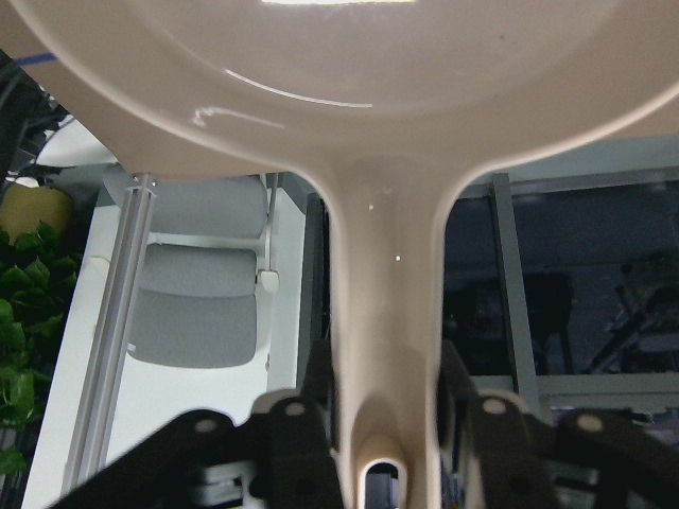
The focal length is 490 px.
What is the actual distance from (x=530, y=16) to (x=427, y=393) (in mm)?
127

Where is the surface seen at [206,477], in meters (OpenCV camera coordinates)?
(-0.026, 0.043, 0.094)

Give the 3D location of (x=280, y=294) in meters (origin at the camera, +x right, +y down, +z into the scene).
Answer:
(-0.245, 0.157, 1.891)

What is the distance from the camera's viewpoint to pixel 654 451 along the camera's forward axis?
0.090m

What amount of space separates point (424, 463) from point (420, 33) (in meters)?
0.137

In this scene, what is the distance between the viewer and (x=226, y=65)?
0.559 ft

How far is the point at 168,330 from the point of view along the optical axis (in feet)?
5.899

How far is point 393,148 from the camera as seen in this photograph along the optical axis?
5.93 inches

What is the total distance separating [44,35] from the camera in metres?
0.130

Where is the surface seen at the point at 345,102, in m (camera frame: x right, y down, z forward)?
(0.000, -0.054, 0.175)

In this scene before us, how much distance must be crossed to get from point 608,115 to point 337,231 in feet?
0.284

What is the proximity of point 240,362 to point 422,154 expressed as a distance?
68.27 inches

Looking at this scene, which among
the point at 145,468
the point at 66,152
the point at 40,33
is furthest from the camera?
the point at 66,152

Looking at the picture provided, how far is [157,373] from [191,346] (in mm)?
158

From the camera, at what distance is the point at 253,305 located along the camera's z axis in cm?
182.9

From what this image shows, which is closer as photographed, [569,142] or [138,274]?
[569,142]

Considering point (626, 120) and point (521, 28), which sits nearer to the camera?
point (626, 120)

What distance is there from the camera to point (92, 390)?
1.996ft

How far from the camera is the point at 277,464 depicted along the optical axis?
86 millimetres

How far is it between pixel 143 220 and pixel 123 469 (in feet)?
2.232

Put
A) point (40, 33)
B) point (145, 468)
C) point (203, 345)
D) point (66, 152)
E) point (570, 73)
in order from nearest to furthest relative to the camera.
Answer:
point (145, 468) < point (40, 33) < point (570, 73) < point (66, 152) < point (203, 345)

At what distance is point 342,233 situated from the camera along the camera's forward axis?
5.50 inches

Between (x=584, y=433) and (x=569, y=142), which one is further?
(x=569, y=142)
